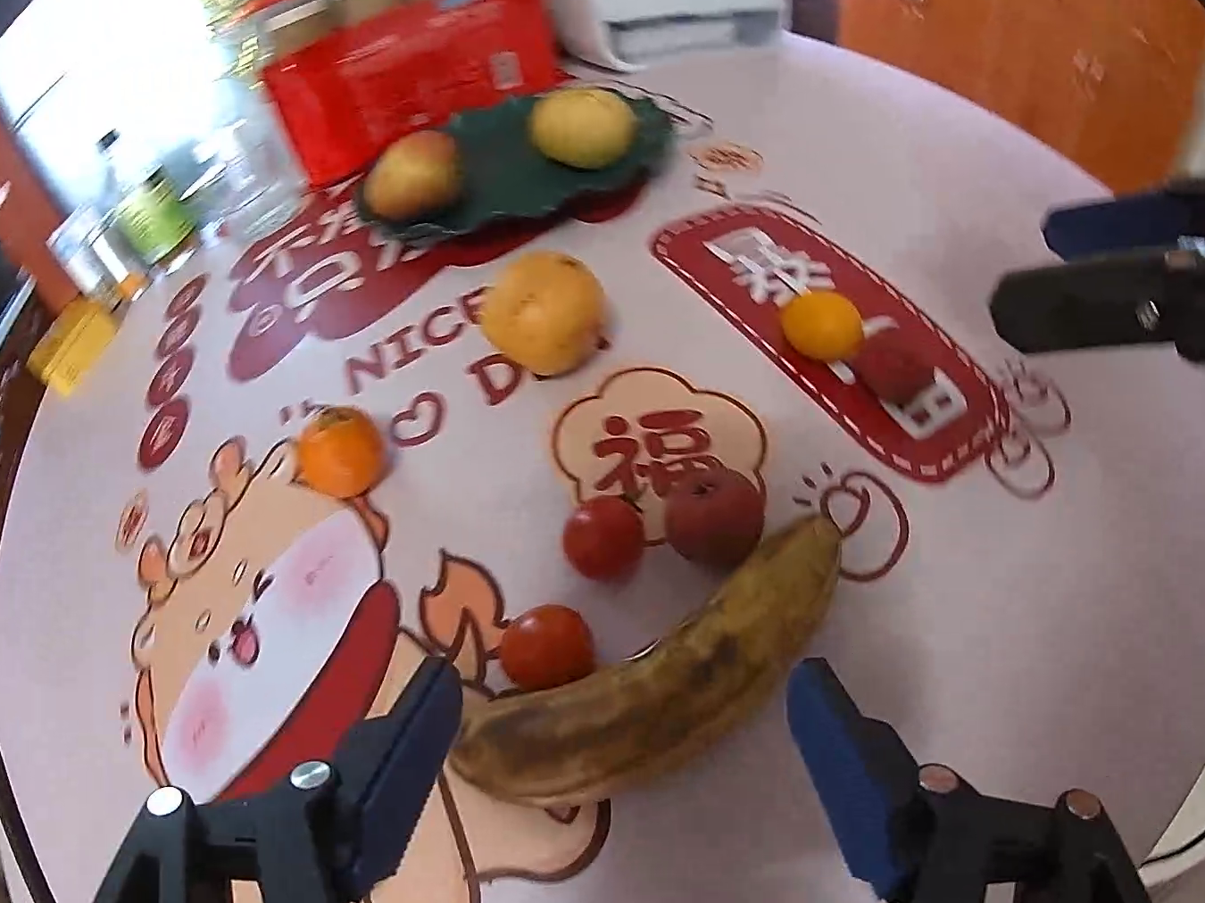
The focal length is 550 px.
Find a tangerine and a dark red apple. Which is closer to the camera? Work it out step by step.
Tangerine: pixel (341, 451), depth ≈ 20.0 cm
Dark red apple: pixel (714, 517), depth ≈ 17.0 cm
Depths: 17.0 < 20.0
Answer: dark red apple
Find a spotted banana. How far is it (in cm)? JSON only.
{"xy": [647, 680], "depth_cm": 14.3}
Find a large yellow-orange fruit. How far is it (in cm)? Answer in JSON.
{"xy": [542, 309], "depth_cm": 19.8}
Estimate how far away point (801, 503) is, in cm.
19.7
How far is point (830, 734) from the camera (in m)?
0.090
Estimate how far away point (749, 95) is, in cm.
39.3
